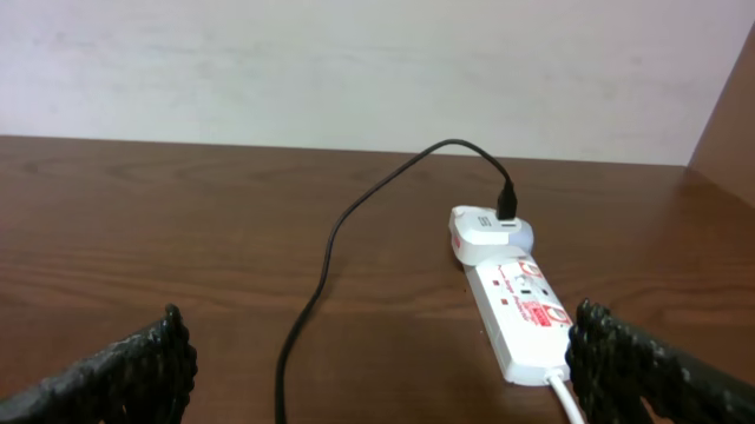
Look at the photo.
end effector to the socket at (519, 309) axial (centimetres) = 16.3
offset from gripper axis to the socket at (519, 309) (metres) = right: 0.110; down: 0.119
